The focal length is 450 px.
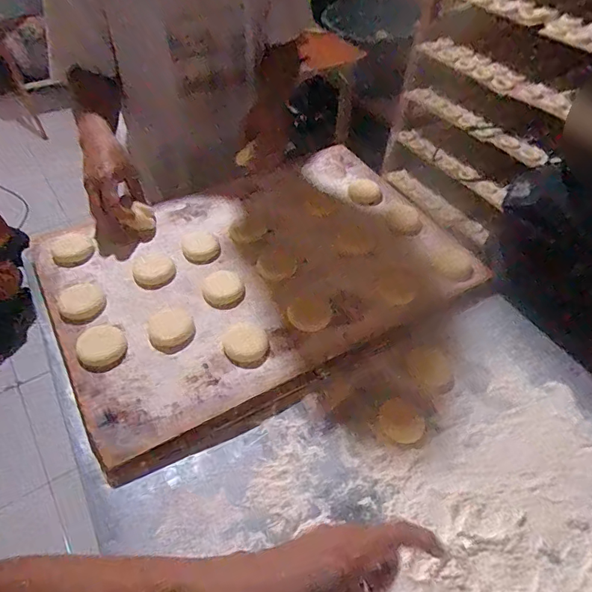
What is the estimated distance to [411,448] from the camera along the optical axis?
1.811 feet

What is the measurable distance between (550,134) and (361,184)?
1.10m

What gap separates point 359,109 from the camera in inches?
76.01

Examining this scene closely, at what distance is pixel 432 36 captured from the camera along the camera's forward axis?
158.6 cm

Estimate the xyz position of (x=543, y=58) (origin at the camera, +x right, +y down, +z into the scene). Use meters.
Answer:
(0.789, -0.756, 1.443)

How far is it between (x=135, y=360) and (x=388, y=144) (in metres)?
1.74

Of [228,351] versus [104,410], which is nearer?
[104,410]

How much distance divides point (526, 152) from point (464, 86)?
12.88 inches

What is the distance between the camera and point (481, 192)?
5.848ft

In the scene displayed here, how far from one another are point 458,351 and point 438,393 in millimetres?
80

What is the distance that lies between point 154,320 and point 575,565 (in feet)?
1.85

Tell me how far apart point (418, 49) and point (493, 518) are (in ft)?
5.28

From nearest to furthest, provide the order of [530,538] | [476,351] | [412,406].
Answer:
[530,538]
[412,406]
[476,351]

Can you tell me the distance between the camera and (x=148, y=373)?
22.53 inches

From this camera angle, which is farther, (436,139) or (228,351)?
(436,139)

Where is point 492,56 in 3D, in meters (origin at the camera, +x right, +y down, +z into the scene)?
(0.691, -0.841, 1.593)

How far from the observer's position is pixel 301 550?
0.34m

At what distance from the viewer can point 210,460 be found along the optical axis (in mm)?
527

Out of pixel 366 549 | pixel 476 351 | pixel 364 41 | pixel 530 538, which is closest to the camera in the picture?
pixel 366 549

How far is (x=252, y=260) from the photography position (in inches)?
28.19

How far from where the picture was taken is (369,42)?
1.71 meters

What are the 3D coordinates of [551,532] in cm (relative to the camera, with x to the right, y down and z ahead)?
(27.9, 25.8, 49.4)
